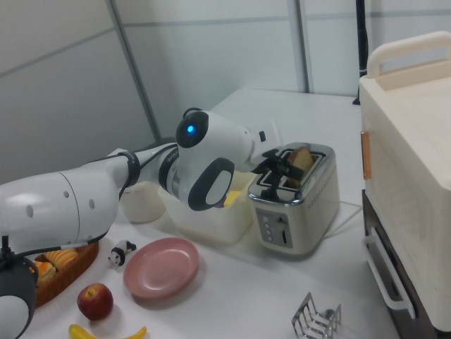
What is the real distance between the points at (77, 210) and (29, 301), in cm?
12.8
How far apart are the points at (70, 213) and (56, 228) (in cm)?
2.6
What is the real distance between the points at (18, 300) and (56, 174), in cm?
17.7
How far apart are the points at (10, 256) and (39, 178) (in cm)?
11.6
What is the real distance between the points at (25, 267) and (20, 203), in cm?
8.1
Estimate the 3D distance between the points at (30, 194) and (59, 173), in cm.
6.0
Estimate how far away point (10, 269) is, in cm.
51.5
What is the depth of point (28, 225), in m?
0.551
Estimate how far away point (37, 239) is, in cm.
56.4
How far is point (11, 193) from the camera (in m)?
0.554
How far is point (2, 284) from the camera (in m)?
0.499
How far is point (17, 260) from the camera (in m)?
0.530
